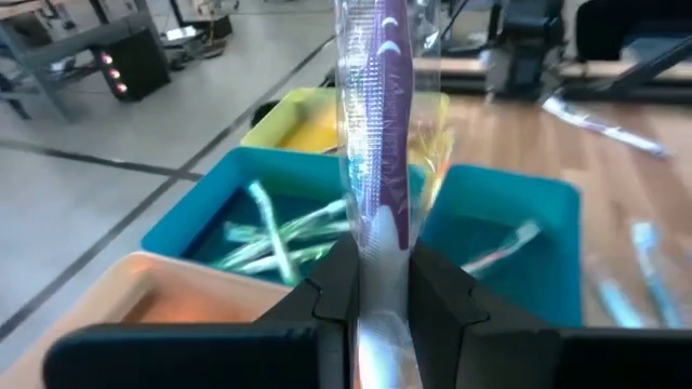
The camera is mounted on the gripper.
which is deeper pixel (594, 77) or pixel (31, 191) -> Pixel (31, 191)
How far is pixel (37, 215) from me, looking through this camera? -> 6.5 feet
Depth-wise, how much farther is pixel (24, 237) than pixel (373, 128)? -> 5.7 feet
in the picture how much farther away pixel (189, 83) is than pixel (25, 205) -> 4.1 feet
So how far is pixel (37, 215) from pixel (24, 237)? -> 0.6 feet
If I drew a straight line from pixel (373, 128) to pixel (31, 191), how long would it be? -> 9.4 feet
